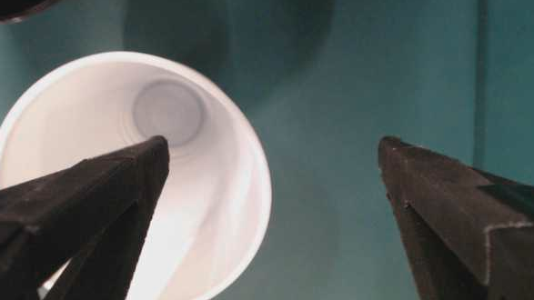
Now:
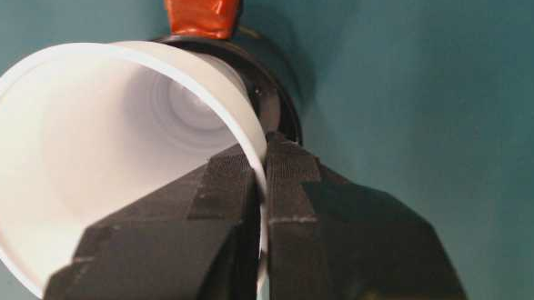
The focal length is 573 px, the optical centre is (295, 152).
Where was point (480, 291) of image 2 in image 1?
[382, 131]
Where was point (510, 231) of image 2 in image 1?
[409, 53]
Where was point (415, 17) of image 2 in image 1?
out of view
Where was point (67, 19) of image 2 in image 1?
out of view
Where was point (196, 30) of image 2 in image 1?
out of view
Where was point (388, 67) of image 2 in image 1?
out of view
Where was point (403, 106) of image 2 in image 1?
out of view
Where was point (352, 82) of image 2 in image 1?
out of view
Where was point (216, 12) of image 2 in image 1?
out of view
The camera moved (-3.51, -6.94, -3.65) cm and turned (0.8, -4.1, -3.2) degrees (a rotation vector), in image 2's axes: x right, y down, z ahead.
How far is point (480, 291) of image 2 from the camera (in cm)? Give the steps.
Same point in image 1: (382, 131)
Lens distortion: small
Without the rotation = (382, 131) rotated by (-0.8, 4.1, 3.2) degrees = (425, 145)
Shift in y = 145 − 291 = -146 px
Pixels from centre = 145 − 152 = -7 px
Depth = (focal length × move down − pixels from centre × move ahead) / shift = (573 × (-6.94) − (-7) × (-3.65)) / (-146) = (-3976.62 − 25.55) / (-146) = -4002.17 / (-146) = 27.4 cm
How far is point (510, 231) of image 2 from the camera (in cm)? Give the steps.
Same point in image 1: (409, 53)
Lens distortion: small
Without the rotation = (409, 53) rotated by (-0.8, 4.1, 3.2) degrees = (457, 67)
Shift in y = 67 − 231 = -164 px
Pixels from centre = 67 − 152 = -85 px
Depth = (focal length × move down − pixels from centre × move ahead) / shift = (573 × (-6.94) − (-85) × (-3.65)) / (-164) = (-3976.62 − 310.25) / (-164) = -4286.87 / (-164) = 26.1 cm
